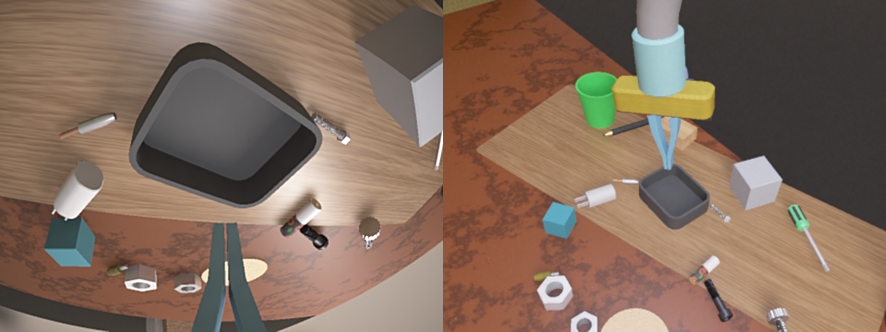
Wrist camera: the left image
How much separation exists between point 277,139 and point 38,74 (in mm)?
162

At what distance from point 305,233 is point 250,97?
171 mm

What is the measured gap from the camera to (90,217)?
0.714 feet

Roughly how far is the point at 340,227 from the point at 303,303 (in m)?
0.377

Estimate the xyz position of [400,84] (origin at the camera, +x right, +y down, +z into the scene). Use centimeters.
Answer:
(9.4, -4.3, 11.0)

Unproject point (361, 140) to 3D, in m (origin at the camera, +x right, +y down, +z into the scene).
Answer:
(0.117, -0.021, 0.196)

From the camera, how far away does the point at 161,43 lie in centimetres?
12.6

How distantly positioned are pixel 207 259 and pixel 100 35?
264 mm

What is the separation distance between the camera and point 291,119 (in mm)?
169

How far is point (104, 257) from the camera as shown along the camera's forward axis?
0.273 m

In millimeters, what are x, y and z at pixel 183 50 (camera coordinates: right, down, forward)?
(-20, -59, 124)

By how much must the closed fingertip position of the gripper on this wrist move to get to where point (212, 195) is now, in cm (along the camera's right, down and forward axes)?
(-0.8, -1.0, 6.4)

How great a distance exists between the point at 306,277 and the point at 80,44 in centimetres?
45.9

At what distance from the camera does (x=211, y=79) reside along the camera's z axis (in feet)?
0.465

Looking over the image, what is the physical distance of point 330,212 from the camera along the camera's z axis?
26.6 cm

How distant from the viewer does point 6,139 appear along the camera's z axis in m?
0.145

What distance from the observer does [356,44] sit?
13.4 cm

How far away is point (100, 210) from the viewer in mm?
211

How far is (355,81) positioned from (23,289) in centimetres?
57.3
